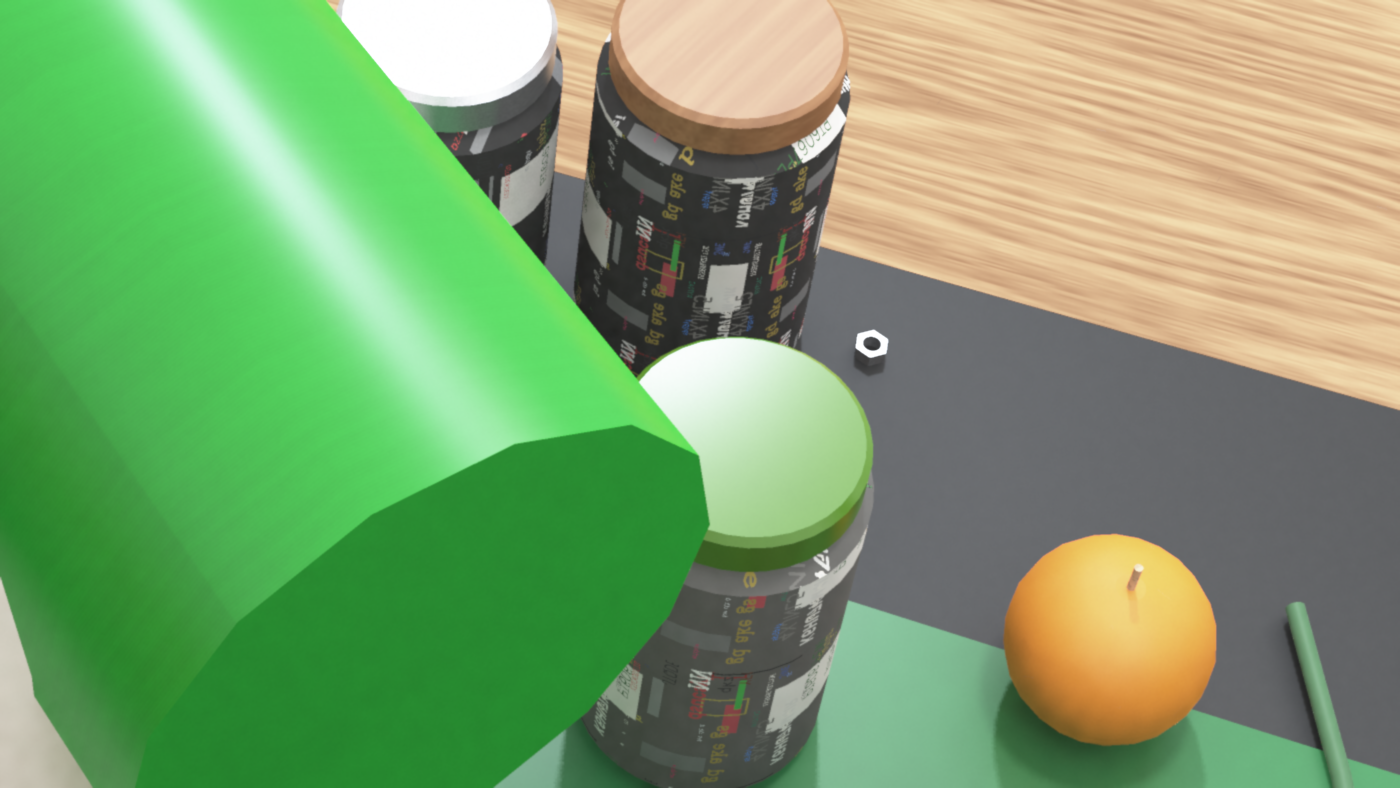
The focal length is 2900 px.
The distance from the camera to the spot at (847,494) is 736 mm.
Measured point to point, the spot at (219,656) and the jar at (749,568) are 387 mm apart.
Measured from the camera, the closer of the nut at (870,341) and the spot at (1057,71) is the nut at (870,341).
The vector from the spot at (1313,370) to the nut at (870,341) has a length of 1134 mm.
